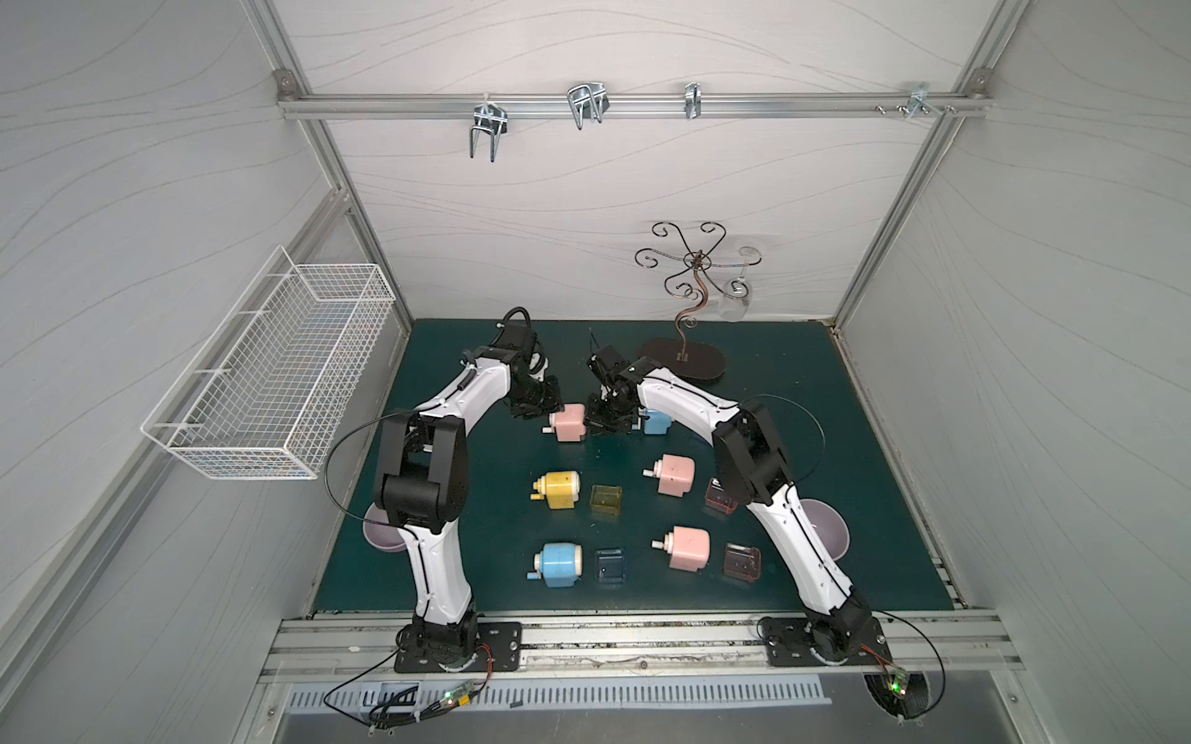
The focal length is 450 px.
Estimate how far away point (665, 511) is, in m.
0.905
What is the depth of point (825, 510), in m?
0.844
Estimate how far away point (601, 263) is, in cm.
112.6
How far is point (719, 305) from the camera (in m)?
1.027
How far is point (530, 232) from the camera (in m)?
1.068
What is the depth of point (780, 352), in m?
1.175
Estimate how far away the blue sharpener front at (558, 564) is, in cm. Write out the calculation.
True span ≈ 8.4 cm
Edge pixels: (533, 564), (583, 564)
Apparent span = 583 - 533 = 50 px
Depth = focal length × true span / apparent span = 450 × 8.4 / 50 = 75.6 cm
